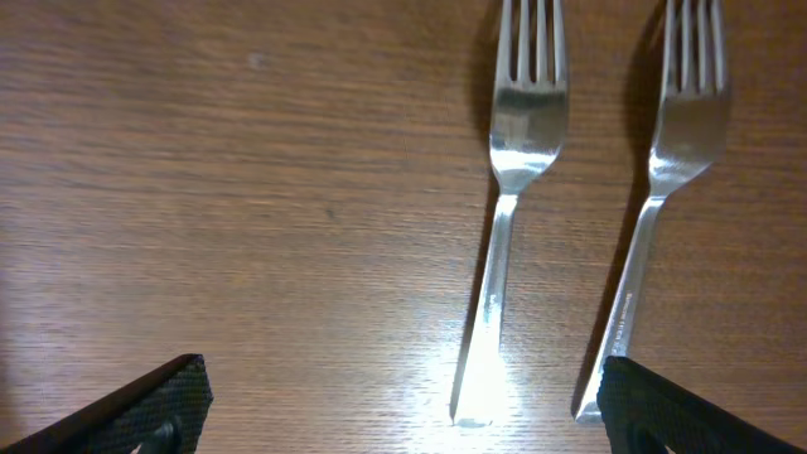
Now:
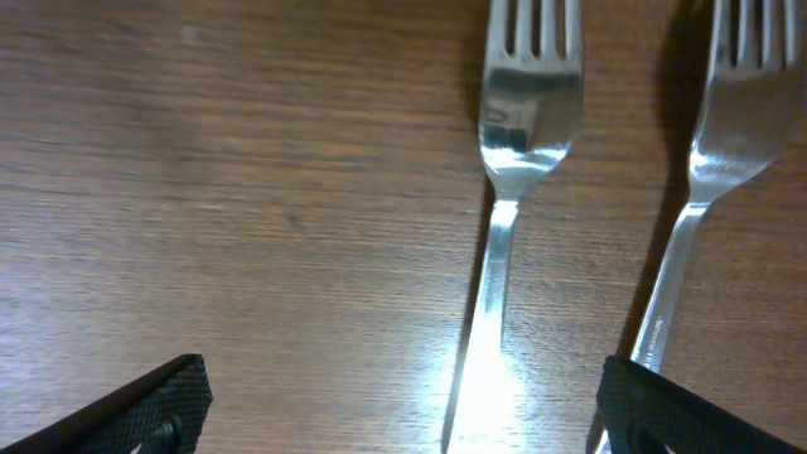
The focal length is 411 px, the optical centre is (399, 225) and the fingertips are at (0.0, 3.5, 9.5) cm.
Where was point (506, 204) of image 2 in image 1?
[508, 198]
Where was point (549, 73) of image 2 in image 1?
[542, 93]
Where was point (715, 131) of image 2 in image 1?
[668, 140]
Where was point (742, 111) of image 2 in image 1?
[687, 125]
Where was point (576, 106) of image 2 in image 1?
[563, 120]
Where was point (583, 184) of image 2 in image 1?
[567, 182]
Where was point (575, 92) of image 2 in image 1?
[562, 109]
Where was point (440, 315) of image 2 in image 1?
[451, 293]
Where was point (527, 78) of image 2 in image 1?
[526, 97]
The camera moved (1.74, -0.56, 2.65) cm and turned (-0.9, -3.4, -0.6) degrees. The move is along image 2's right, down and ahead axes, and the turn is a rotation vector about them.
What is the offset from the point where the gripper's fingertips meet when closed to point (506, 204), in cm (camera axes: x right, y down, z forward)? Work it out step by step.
In image 1: (508, 198)
Lens distortion: small
With the camera's turn undone = (508, 198) rotated by (0.9, 3.4, 0.6) degrees = (535, 192)
Shift in x = 535 − 506 = 29 px
Pixels from centre = 535 − 399 = 136 px
Depth = (focal length × move right − pixels from centre × move ahead) / shift = (411 × 1.74 − 136 × 2.65) / 29 = (715.14 − 360.4) / 29 = 354.74 / 29 = 12.2 cm
Right of the camera = (x − centre x) × depth / focal length = (506 − 399) × 12.2 / 411 = 3.2 cm
Down from the camera = (y − centre y) × depth / focal length = (204 − 225) × 12.2 / 411 = -0.6 cm
Offset = (right, down, depth) − fingertips = (3.2, -0.6, 12.2) − (0.0, 3.5, 9.5) = (3.2, -4.1, 2.7) cm
Between the fingers? no
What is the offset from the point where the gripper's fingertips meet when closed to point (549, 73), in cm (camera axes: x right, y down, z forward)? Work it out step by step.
In image 1: (542, 93)
Lens distortion: small
With the camera's turn undone = (542, 93) rotated by (0.9, 3.4, 0.6) degrees = (572, 84)
Shift in x = 572 − 549 = 23 px
Pixels from centre = 572 − 399 = 173 px
Depth = (focal length × move right − pixels from centre × move ahead) / shift = (411 × 1.74 − 173 × 2.65) / 23 = (715.14 − 458.45) / 23 = 256.69 / 23 = 11.2 cm
Right of the camera = (x − centre x) × depth / focal length = (549 − 399) × 11.2 / 411 = 4.1 cm
Down from the camera = (y − centre y) × depth / focal length = (73 − 225) × 11.2 / 411 = -4.1 cm
Offset = (right, down, depth) − fingertips = (4.1, -4.1, 11.2) − (0.0, 3.5, 9.5) = (4.1, -7.6, 1.7) cm
Between the fingers? no
